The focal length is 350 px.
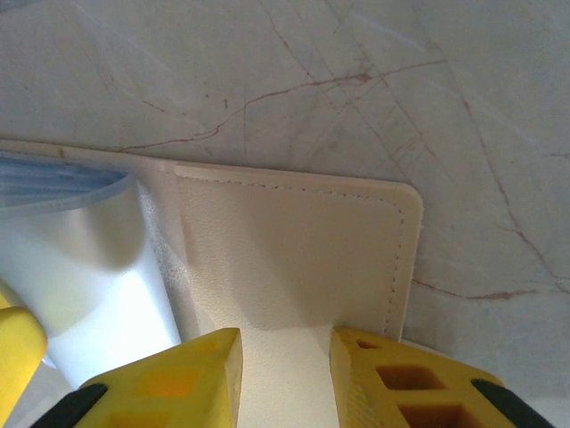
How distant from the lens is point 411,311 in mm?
84

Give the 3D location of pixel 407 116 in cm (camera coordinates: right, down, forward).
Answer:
(2.4, -1.9, 6.6)

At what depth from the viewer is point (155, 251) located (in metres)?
0.109

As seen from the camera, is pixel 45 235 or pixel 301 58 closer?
pixel 301 58

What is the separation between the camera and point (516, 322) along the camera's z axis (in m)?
0.075

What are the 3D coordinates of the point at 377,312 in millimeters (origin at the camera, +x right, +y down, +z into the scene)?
(24, 24, 86)

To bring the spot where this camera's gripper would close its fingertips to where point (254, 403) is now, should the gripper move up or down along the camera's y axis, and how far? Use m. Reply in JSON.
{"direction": "down", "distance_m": 0.030}

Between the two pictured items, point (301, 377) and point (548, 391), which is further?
point (301, 377)

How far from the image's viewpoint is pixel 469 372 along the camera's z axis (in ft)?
0.215

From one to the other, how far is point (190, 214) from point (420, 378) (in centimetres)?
6.8

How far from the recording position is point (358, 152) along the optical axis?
7.3cm

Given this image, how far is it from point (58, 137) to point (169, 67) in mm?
51

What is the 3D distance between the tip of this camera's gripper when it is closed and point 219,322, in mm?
26

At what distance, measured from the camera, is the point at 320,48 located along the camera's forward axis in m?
0.067

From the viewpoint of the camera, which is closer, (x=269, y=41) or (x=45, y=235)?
(x=269, y=41)

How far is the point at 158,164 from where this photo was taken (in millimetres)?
94

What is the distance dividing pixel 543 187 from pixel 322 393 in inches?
3.21

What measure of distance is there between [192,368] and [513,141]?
0.074 metres

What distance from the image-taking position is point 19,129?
4.44 inches

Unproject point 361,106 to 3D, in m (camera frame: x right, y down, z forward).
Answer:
(0.016, -0.021, 0.069)

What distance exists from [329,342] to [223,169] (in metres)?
0.054

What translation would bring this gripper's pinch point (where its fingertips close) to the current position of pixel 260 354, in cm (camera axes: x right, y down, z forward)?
(-0.8, 0.8, 1.6)

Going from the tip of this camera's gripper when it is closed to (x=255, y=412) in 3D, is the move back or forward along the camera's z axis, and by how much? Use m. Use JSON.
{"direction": "forward", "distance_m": 0.031}

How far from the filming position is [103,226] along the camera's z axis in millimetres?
93

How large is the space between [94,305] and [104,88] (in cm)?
6.1
